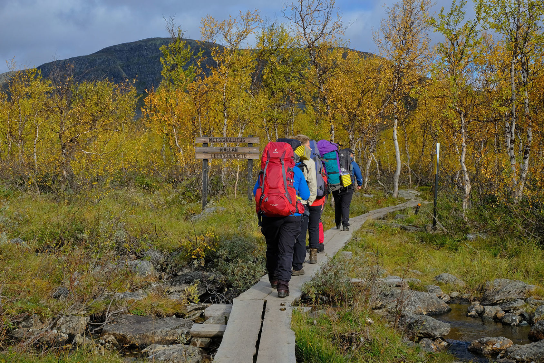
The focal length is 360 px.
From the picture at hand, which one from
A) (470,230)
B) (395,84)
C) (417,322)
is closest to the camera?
(417,322)

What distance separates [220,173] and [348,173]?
29.4 feet

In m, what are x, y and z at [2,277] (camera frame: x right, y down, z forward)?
(-3.71, 1.33, 4.95)

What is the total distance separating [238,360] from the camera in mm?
3527

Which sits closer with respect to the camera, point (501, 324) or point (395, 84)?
point (501, 324)

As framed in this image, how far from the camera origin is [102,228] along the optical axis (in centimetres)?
805

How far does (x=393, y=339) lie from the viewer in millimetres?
4230

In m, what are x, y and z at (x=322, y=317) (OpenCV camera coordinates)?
(0.68, 1.82, 4.77)

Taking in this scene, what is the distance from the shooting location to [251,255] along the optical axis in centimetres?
777

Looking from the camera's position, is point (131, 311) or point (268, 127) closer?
point (131, 311)

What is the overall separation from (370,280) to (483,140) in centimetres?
1904

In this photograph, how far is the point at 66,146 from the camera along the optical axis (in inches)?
522

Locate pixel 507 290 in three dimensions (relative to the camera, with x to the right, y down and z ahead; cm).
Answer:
(436, 202, 664)

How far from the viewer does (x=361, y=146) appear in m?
28.1

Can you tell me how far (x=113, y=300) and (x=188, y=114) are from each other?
54.5 feet

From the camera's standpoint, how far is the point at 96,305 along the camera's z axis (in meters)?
5.39

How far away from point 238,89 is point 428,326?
17.4 meters

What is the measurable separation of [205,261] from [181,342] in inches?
183

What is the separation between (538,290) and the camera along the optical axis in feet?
21.6

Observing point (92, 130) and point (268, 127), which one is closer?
point (92, 130)

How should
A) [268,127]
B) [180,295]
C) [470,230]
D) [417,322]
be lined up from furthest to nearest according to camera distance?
1. [268,127]
2. [470,230]
3. [180,295]
4. [417,322]

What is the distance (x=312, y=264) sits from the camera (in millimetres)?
6969

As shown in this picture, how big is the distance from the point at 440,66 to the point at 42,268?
1134cm
